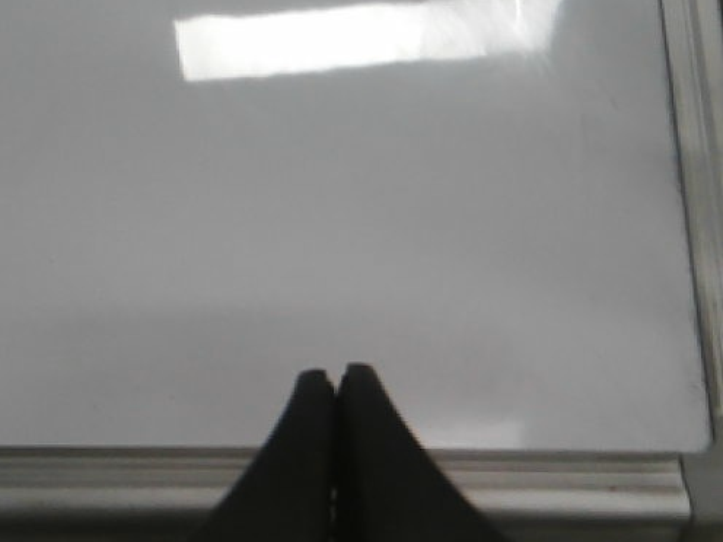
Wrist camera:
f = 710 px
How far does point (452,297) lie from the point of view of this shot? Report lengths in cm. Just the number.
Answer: 22.7
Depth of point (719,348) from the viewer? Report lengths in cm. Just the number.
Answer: 22.3
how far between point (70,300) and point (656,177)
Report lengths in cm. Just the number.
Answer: 19.2
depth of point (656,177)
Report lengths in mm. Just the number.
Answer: 236
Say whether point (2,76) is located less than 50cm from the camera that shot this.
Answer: Yep.
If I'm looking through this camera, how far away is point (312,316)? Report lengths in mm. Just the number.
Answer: 225
